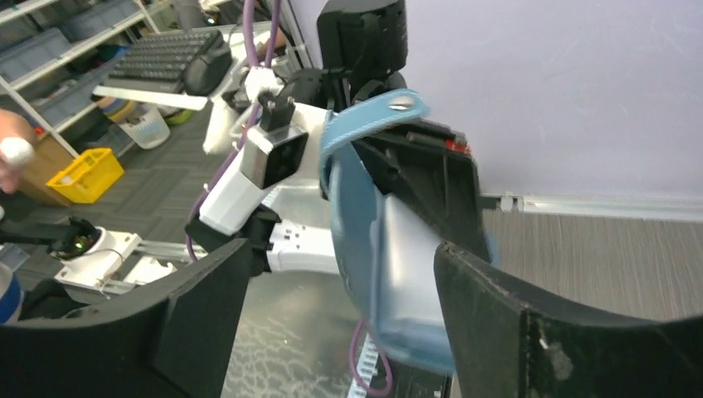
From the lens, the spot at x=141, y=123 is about 3139 millimeters away.
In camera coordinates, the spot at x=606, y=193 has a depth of 678 millimeters.
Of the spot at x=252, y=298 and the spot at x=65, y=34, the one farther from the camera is the spot at x=65, y=34.
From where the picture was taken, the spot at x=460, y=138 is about 258 millimeters away.
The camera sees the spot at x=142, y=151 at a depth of 3341 millimeters.
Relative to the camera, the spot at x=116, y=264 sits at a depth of 824 millimeters.
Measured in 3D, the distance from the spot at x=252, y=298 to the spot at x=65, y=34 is 3591 millimeters.
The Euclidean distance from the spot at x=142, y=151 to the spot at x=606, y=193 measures 3627 millimeters.
